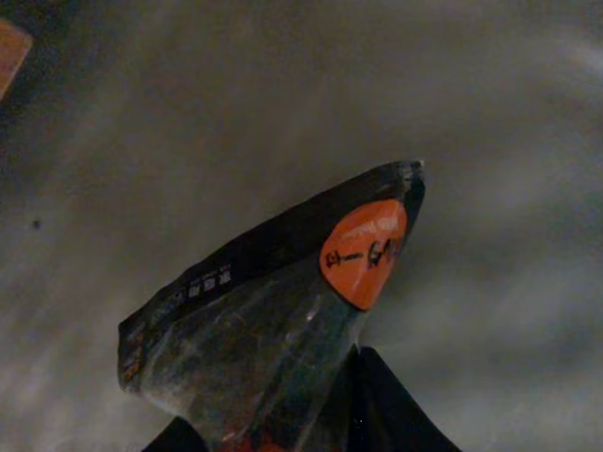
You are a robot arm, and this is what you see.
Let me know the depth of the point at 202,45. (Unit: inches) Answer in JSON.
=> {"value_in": 4.4}
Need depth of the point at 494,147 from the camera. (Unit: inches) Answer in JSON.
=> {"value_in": 4.0}
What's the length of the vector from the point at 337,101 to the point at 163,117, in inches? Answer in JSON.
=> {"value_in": 1.9}
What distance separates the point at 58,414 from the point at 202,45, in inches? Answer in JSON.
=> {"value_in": 4.4}
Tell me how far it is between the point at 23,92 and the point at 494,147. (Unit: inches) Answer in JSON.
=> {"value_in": 4.7}
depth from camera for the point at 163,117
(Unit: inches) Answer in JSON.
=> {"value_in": 4.4}
